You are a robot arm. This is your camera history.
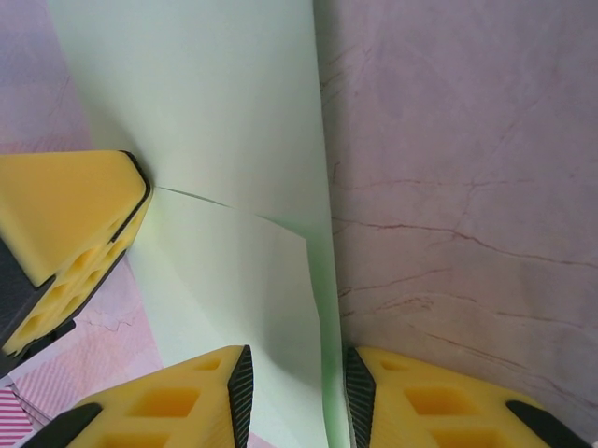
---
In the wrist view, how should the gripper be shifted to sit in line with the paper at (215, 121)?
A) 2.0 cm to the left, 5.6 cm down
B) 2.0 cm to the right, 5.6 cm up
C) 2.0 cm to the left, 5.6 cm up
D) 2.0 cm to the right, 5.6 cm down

C) 2.0 cm to the left, 5.6 cm up

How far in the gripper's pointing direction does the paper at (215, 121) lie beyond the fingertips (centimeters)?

2.1 cm.

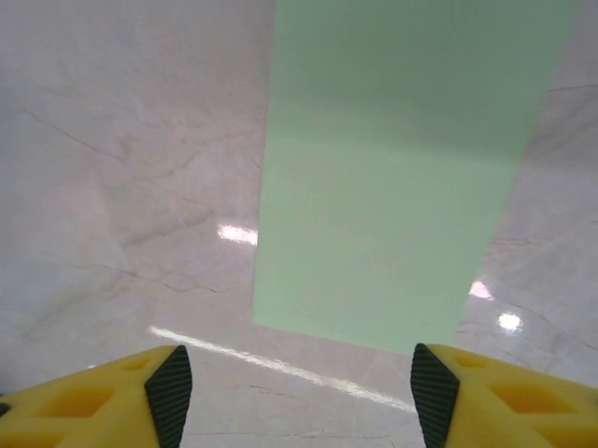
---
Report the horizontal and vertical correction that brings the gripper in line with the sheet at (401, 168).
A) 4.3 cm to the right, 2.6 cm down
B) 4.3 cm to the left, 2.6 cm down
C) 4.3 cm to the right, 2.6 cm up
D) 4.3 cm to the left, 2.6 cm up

C) 4.3 cm to the right, 2.6 cm up

